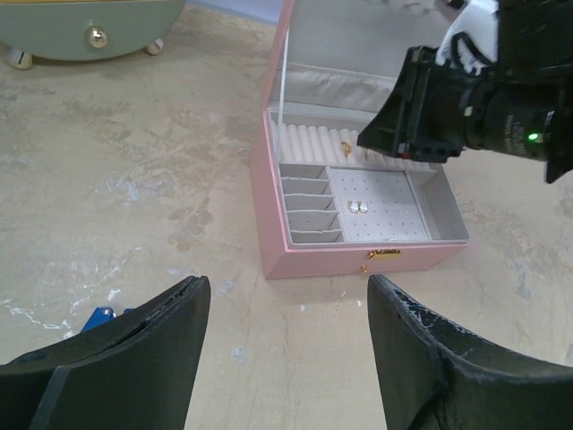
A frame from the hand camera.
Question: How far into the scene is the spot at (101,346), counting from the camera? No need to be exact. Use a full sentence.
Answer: From where the picture was taken, the spot at (101,346) is about 0.08 m away.

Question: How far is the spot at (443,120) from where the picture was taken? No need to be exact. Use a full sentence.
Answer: The spot at (443,120) appears at a camera distance of 0.32 m.

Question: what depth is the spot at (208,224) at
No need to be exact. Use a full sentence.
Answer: The spot at (208,224) lies at roughly 0.44 m from the camera.

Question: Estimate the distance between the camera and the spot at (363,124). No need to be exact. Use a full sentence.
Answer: The distance from the camera to the spot at (363,124) is 0.48 m.

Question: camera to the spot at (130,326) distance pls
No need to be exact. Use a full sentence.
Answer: The camera depth at the spot at (130,326) is 0.09 m.

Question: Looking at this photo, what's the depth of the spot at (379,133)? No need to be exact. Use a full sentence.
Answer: The spot at (379,133) is at a depth of 0.40 m.

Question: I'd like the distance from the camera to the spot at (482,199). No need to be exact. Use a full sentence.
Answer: The distance between the lens and the spot at (482,199) is 0.60 m.

